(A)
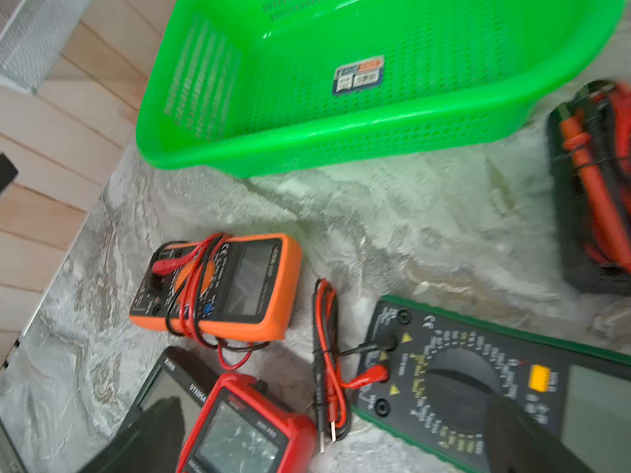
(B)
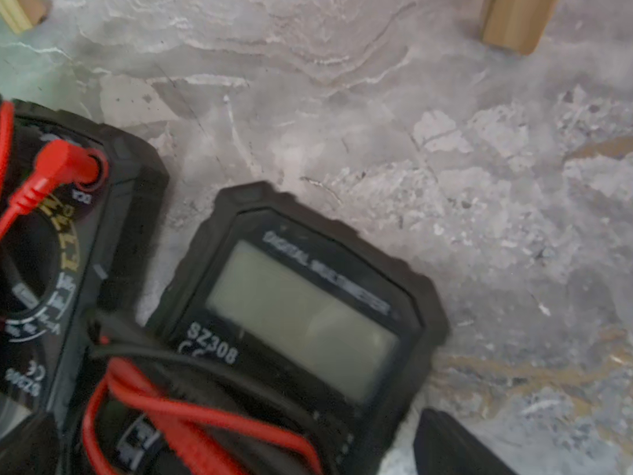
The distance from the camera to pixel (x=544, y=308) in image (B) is 125 millimeters.
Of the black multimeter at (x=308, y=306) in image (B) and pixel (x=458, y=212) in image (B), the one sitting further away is pixel (x=458, y=212) in image (B).
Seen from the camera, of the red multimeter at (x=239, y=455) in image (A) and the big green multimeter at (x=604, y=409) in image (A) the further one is the red multimeter.
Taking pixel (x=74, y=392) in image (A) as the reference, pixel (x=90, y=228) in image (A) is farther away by 98 millimeters.
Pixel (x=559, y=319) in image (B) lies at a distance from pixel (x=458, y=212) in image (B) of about 37 millimeters.
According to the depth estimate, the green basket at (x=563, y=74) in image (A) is 161 millimeters from the camera.
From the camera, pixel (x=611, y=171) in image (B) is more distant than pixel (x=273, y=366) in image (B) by 30 millimeters.
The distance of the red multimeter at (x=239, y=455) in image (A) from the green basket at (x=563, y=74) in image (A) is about 286 millimeters.
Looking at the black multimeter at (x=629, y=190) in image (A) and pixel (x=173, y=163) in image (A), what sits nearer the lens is the black multimeter at (x=629, y=190) in image (A).
